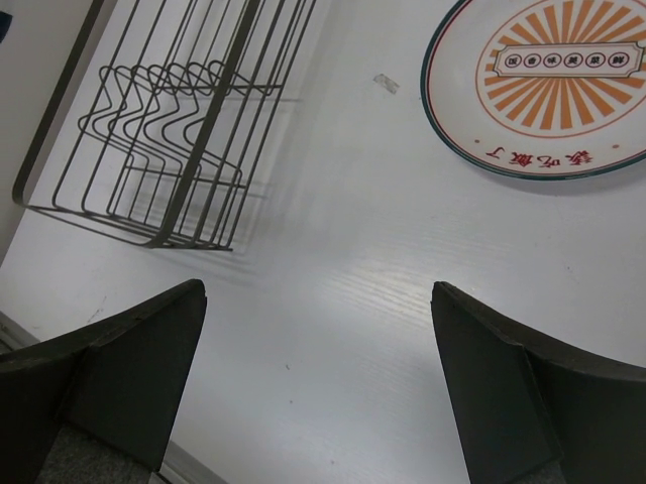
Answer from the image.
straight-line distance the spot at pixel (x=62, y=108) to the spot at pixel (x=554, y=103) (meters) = 0.70
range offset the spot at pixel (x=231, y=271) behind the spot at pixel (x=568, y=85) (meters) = 0.10
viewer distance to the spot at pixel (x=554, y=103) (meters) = 0.29
